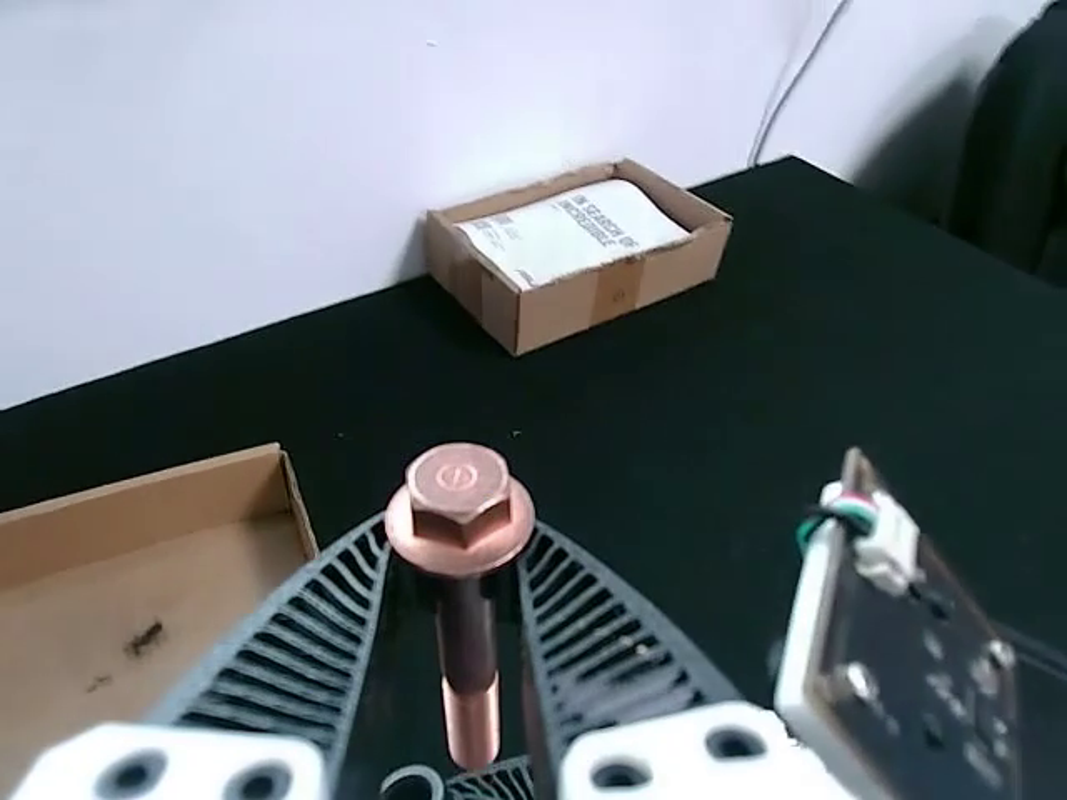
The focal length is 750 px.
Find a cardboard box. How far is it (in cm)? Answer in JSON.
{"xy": [524, 320], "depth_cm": 47.4}
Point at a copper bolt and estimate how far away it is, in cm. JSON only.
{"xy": [460, 515], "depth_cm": 10.5}
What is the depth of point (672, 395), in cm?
47.5
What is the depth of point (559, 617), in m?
0.092
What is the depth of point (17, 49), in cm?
33.1
